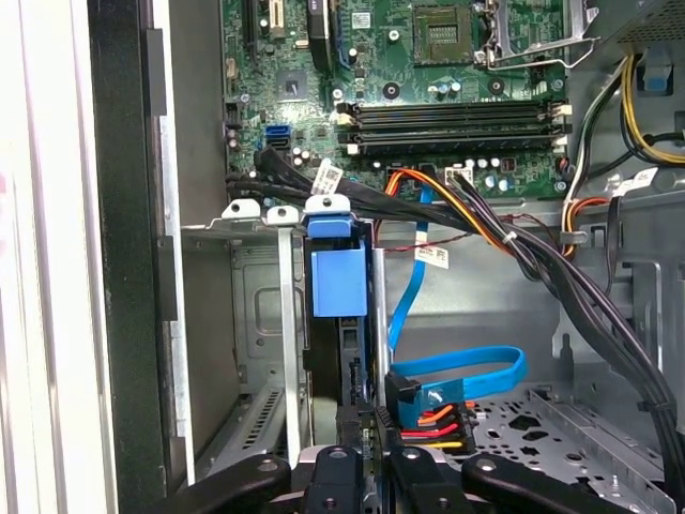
Quick one: depth of the disk @ (x=348, y=359)?
Around 17.5 centimeters.

Is the surface at (x=73, y=328) in excess of 61 centimeters from the lens?
Nope.

Report the point-to-point distance between the disk @ (x=348, y=359) and the surface at (x=289, y=16).
Around 25.6 centimeters.

